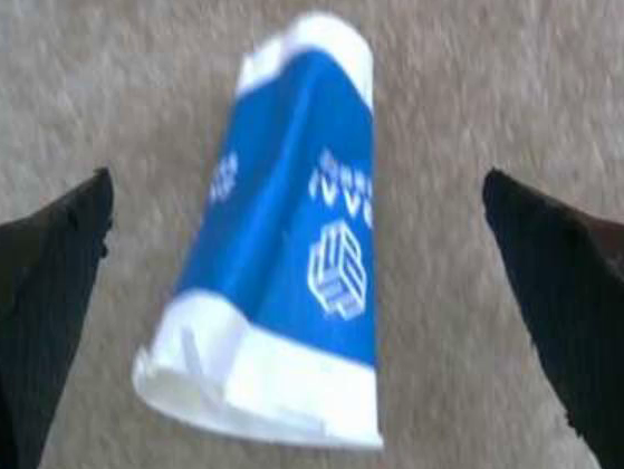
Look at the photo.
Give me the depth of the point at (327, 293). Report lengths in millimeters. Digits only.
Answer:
212
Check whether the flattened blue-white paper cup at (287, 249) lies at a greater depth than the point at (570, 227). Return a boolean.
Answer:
True
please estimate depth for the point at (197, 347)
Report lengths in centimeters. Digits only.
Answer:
17.5
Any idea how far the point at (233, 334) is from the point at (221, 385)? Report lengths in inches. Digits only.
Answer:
0.5
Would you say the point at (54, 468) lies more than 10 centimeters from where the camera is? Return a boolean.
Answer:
True
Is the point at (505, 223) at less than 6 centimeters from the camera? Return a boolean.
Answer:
False
